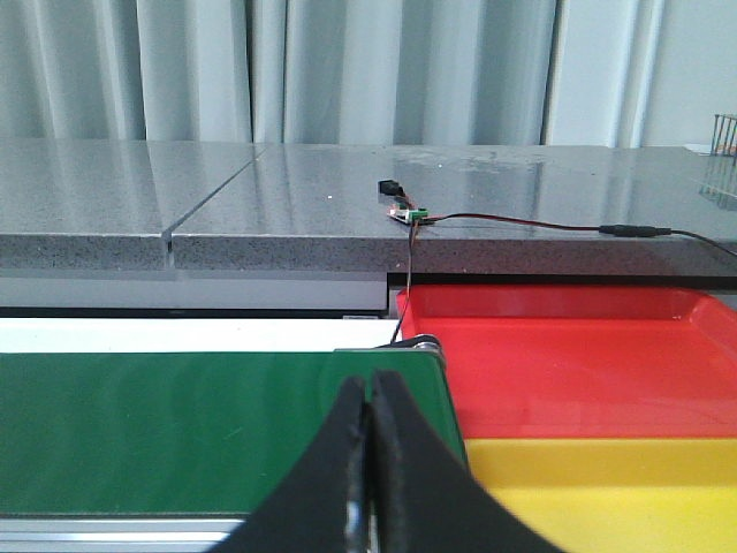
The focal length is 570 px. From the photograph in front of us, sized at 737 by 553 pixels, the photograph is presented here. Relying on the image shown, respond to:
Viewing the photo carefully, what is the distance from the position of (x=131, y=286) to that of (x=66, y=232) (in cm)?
8.2

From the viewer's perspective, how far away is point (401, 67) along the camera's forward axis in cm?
115.2

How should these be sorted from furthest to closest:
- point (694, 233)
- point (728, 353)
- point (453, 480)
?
point (694, 233)
point (728, 353)
point (453, 480)

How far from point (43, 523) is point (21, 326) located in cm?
39.6

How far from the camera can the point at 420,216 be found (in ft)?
1.98

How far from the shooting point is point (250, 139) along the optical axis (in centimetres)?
118.3

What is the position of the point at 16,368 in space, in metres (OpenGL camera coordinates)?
(-0.232, -0.070, -0.381)

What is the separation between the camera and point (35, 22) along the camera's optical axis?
1.13 metres

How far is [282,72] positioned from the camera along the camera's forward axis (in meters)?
1.14

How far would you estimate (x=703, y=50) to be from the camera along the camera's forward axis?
1.12 metres

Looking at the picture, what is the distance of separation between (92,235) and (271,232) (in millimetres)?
174

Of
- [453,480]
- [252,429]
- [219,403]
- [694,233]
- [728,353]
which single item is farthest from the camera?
[694,233]

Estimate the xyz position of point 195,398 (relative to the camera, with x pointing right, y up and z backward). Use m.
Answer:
(-0.104, -0.083, -0.349)

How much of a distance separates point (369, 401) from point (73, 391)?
0.32 metres

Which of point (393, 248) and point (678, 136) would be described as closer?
point (393, 248)

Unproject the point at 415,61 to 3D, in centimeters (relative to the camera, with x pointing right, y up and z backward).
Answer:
(10.2, 41.2, -116.5)

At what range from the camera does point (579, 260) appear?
0.58m

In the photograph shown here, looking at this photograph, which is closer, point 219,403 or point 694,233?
point 219,403

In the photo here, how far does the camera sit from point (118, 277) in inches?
23.32

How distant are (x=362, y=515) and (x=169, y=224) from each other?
1.885 feet

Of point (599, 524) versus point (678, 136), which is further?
point (678, 136)

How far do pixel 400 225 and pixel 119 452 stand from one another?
1.234 ft

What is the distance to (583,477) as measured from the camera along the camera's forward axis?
0.37 metres
